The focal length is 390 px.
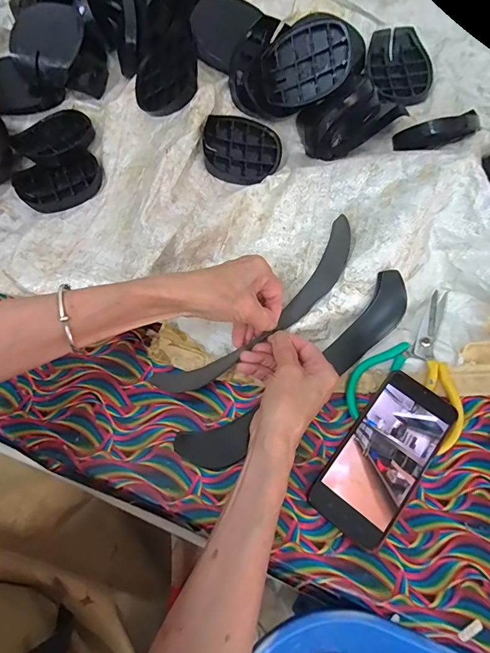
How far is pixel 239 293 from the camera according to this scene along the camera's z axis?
35.5 cm

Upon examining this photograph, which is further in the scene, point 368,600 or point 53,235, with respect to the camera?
point 53,235

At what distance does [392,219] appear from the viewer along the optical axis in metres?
0.426

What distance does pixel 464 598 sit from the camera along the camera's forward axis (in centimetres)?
33.6

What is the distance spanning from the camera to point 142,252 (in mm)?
442

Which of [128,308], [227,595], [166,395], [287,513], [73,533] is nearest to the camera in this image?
[227,595]

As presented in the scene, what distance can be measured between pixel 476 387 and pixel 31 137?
681 mm

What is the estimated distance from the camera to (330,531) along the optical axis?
14.10 inches

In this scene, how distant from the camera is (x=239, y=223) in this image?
50.5 cm

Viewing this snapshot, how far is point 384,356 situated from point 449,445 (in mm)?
107

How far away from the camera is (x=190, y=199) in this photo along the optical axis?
0.493 meters

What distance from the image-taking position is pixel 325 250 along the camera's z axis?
455mm

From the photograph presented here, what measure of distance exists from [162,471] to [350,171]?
0.401 meters

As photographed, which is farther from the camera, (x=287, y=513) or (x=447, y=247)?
(x=447, y=247)

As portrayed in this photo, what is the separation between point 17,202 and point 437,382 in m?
0.594

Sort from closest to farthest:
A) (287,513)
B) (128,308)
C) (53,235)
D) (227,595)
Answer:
(227,595) < (128,308) < (287,513) < (53,235)

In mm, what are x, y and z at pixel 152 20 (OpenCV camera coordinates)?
(-128, -423, 534)

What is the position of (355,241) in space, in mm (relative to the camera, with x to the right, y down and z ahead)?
(126, -96, 439)

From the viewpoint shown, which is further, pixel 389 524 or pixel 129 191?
pixel 129 191

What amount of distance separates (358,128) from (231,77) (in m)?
0.187

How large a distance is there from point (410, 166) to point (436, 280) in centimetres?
13.8

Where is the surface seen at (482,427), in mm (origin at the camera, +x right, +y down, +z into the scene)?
(250, 106, 406)

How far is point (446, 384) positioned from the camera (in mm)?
414
